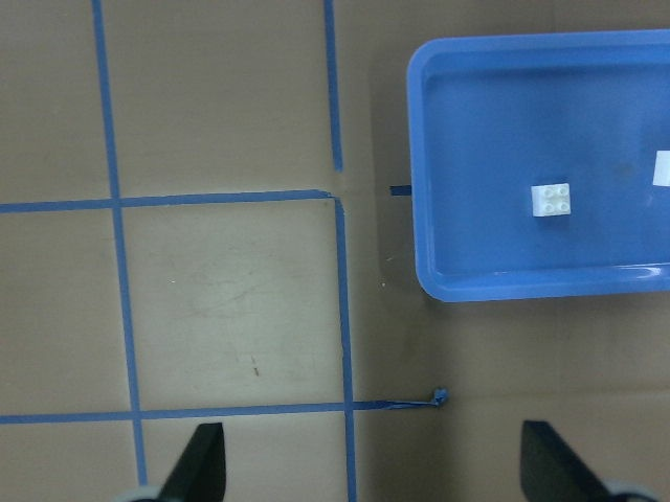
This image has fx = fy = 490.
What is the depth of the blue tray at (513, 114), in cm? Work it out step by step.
Real span ≈ 25.8 cm
Opposite edges: (537, 34), (548, 297)
Span in pixels = sqrt((548 - 537)^2 + (297 - 34)^2) = 263 px
Distance = focal length * real span / span in pixels = 490 * 25.8 / 263 = 48.1 cm
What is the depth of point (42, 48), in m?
0.525
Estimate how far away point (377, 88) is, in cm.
50.9
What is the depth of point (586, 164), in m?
0.500
